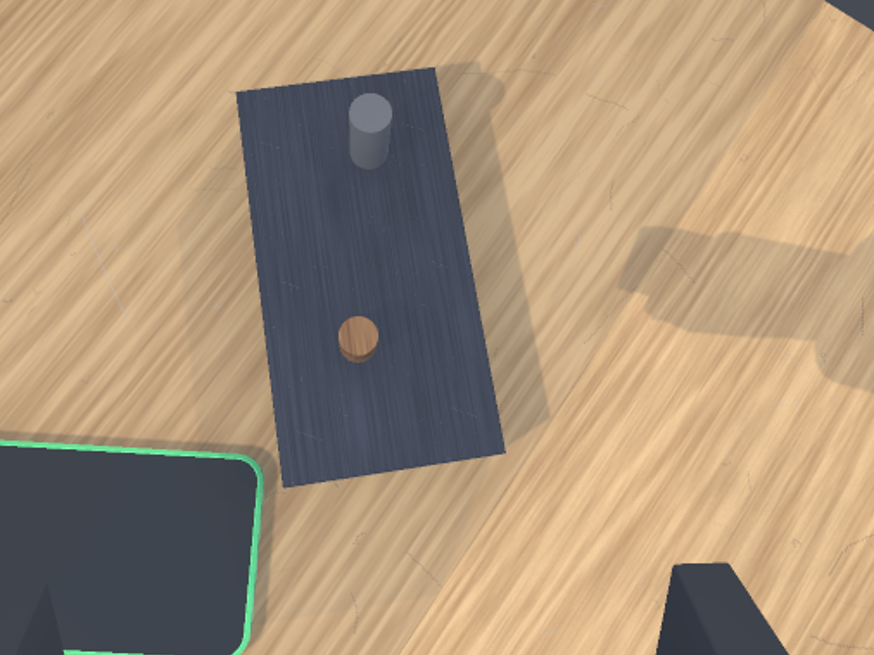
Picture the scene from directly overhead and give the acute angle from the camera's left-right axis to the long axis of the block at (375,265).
81°
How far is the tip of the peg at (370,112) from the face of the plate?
0.03 metres
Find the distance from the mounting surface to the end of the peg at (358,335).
0.02 metres
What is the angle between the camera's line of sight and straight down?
12°
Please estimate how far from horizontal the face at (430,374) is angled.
0°
